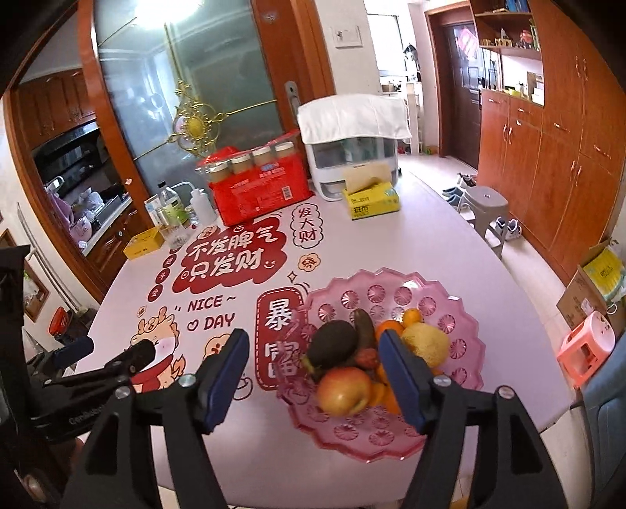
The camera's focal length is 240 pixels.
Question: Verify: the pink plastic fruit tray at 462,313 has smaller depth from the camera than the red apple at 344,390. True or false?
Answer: false

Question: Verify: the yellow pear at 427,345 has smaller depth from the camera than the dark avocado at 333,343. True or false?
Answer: true

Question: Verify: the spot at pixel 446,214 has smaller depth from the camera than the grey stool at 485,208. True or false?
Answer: true

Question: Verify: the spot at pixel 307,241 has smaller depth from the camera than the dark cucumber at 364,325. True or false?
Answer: false

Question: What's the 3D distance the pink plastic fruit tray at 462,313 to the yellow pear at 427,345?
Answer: 3.3 inches

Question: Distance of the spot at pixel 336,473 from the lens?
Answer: 8.7 inches

